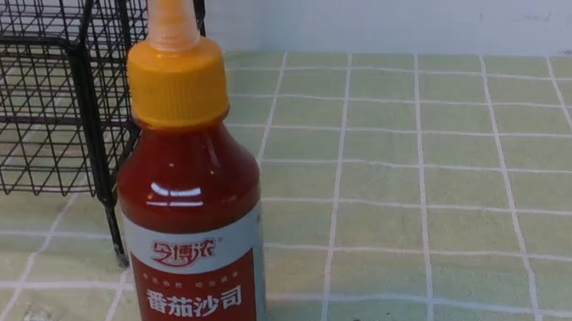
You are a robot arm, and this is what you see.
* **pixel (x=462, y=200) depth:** 43.5 centimeters
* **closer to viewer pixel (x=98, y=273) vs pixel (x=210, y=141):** Pixel (x=210, y=141)
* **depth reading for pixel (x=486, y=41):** 58.9 centimeters
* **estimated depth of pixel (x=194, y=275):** 28.1 centimeters
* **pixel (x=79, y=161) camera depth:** 48.2 centimeters
